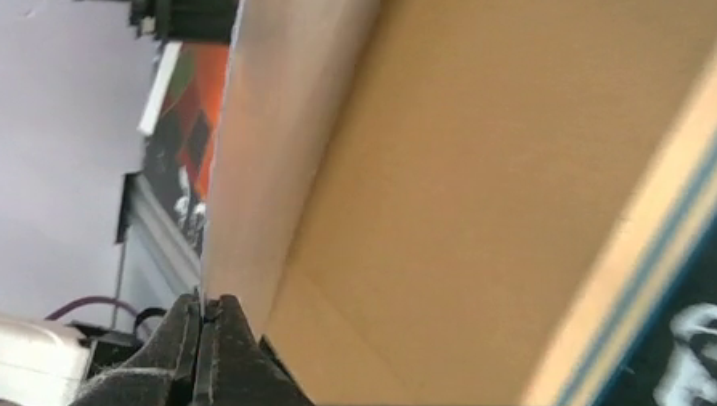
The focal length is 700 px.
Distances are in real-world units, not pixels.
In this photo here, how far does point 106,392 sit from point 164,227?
635mm

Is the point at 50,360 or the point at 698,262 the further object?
the point at 50,360

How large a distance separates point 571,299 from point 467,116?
0.102 metres

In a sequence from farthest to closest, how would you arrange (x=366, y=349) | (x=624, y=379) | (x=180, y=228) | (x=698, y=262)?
(x=180, y=228), (x=366, y=349), (x=624, y=379), (x=698, y=262)

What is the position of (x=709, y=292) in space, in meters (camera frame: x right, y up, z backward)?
(0.126, -0.033, -0.276)

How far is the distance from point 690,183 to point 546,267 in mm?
71

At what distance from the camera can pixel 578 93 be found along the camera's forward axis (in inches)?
12.24

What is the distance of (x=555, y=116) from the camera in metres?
0.319

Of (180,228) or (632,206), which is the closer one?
(632,206)

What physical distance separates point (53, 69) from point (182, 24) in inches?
10.21

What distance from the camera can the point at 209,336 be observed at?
0.111 m

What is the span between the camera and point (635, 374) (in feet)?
0.980

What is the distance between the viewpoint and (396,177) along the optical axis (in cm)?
40.3

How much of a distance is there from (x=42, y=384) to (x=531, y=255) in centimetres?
33.5

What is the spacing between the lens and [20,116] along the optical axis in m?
0.660

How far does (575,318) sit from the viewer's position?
1.031ft

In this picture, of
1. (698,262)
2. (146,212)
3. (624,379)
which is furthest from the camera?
(146,212)

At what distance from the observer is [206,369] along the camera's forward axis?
0.095 m

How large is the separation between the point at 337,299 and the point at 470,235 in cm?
12.3

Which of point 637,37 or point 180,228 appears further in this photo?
point 180,228

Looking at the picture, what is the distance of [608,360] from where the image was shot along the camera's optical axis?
0.306 m

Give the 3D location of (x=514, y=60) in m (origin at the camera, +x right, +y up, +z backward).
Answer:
(0.069, 0.065, -0.337)

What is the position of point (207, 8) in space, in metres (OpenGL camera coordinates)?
(-0.106, 0.135, -0.478)
